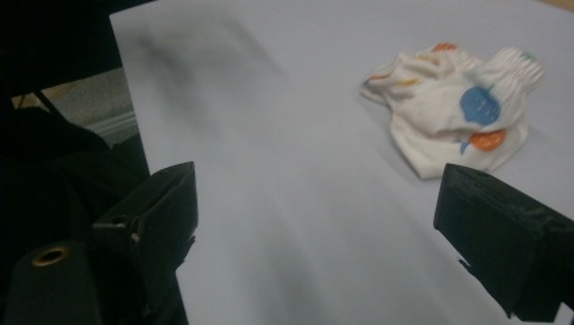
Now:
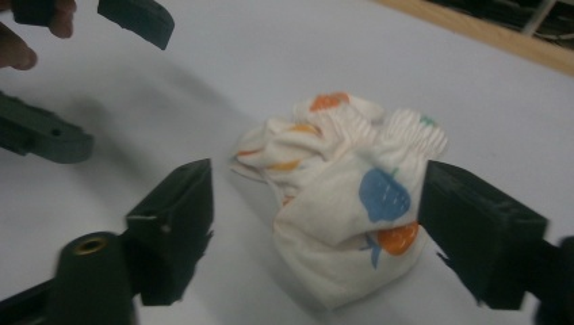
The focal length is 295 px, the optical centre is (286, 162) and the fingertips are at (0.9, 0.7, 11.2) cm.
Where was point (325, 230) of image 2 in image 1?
[429, 122]
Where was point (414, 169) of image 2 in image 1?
[508, 87]
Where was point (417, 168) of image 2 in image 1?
[511, 87]
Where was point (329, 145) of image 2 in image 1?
[443, 69]
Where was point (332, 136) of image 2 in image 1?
[446, 64]
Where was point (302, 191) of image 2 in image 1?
[416, 96]
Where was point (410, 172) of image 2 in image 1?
[504, 89]
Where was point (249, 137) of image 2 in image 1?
[381, 67]
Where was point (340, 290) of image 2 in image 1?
[432, 164]
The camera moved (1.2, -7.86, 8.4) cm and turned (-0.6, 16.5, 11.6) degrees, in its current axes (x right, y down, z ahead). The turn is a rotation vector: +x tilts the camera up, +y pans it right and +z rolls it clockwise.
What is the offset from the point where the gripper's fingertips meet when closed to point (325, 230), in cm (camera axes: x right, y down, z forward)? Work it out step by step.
In image 1: (429, 122)
Lens distortion: small
With the camera's turn undone = (429, 122) rotated by (0.6, -16.5, -11.6) degrees = (325, 105)
Disparity in y = 105 - 230 = -125 px
Pixels from centre = 105 - 162 = -57 px
Depth = (focal length · move down - pixels from centre · move ahead) / disparity = (295 · (-7.86) - (-57) · 8.4) / (-125) = (-2318.7 - (-478.8)) / (-125) = -1839.9 / (-125) = 14.7 cm
Right of the camera = (x - centre x) · depth / focal length = (325 - 286) · 14.7 / 295 = 1.9 cm
Down from the camera = (y - centre y) · depth / focal length = (230 - 162) · 14.7 / 295 = 3.4 cm
From the fingertips = (right, down, depth) - fingertips = (1.9, 3.4, 14.7) - (0.9, 0.7, 11.2) = (1.0, 2.7, 3.5) cm
Is that point where the fingertips would close? no
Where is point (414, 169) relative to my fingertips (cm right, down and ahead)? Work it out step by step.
In image 1: (508, 87)
Lens distortion: small
With the camera's turn undone = (508, 87) rotated by (0.6, -16.5, -11.6) degrees = (381, 65)
Disparity in y = 65 - 169 = -104 px
Pixels from centre = 65 - 162 = -97 px
Depth = (focal length · move down - pixels from centre · move ahead) / disparity = (295 · (-7.86) - (-97) · 8.4) / (-104) = (-2318.7 - (-814.8)) / (-104) = -1503.9 / (-104) = 14.5 cm
Right of the camera = (x - centre x) · depth / focal length = (414 - 286) · 14.5 / 295 = 6.3 cm
Down from the camera = (y - centre y) · depth / focal length = (169 - 162) · 14.5 / 295 = 0.3 cm
From the fingertips = (right, down, depth) - fingertips = (6.3, 0.3, 14.5) - (0.9, 0.7, 11.2) = (5.4, -0.4, 3.3) cm
Is that point where the fingertips would close? no
